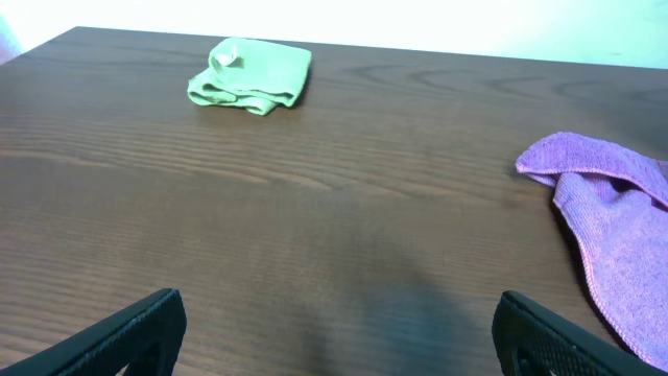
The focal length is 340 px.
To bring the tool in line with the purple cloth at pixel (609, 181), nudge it right.
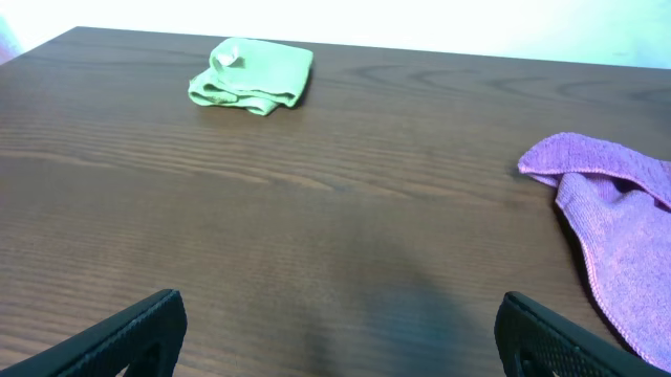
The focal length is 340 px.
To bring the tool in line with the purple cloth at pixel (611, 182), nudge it right.
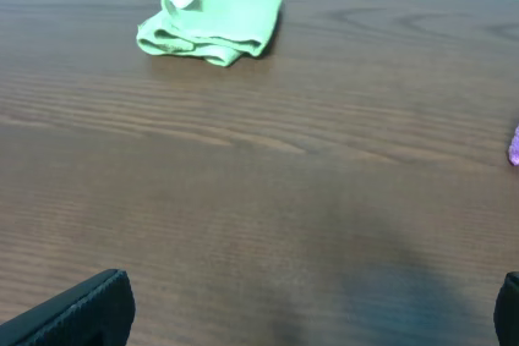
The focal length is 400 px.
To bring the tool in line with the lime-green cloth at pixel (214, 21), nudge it left.
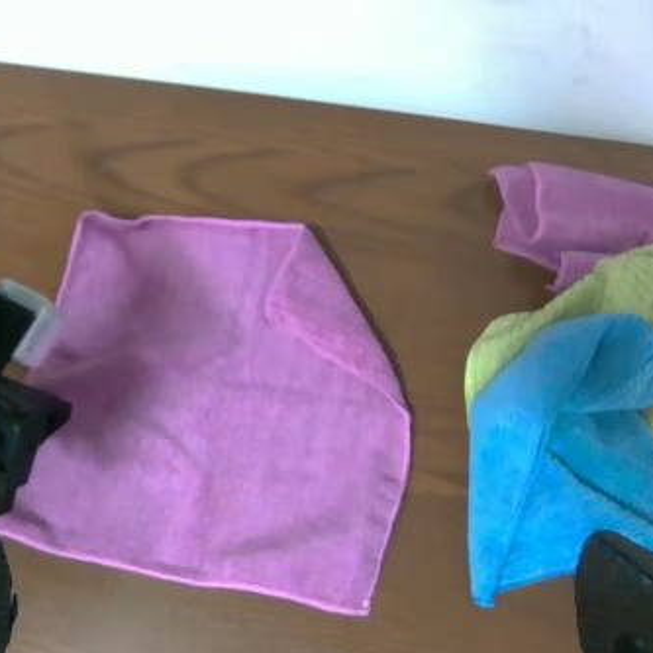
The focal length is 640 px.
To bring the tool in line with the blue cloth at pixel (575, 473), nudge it right.
